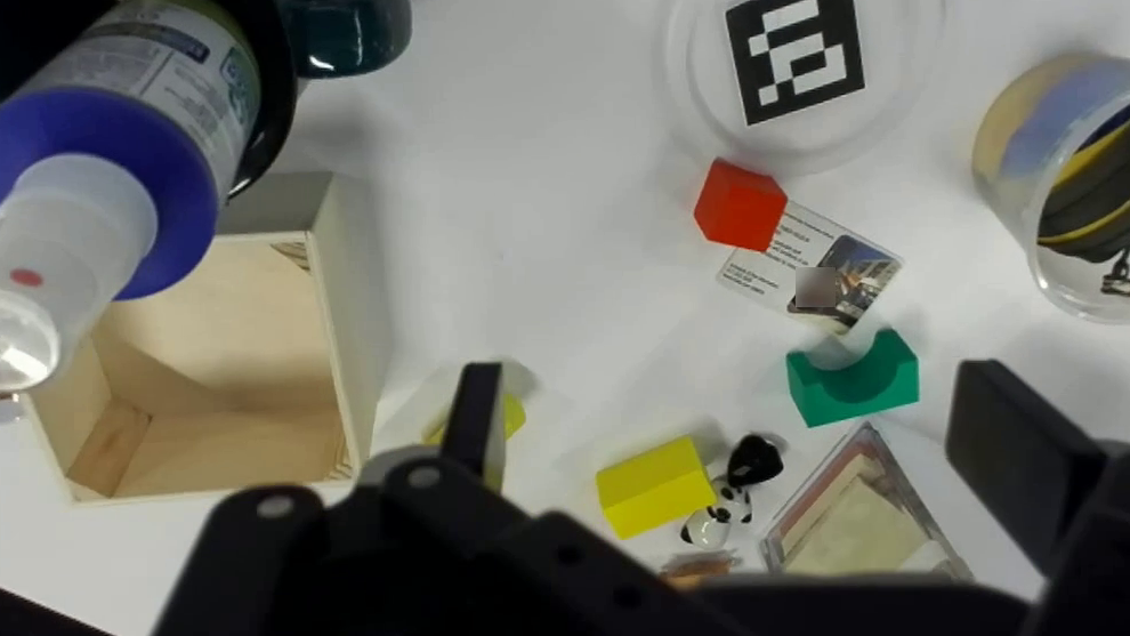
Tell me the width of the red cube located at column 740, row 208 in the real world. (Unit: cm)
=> about 3.9 cm
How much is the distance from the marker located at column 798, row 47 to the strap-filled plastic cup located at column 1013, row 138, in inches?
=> about 4.0 in
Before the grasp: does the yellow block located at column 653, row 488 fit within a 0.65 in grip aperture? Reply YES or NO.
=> NO
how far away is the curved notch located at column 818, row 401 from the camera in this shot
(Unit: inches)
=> about 17.1 in
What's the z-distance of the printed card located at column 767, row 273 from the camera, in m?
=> about 0.426 m
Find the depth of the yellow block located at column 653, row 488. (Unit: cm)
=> about 46.0 cm
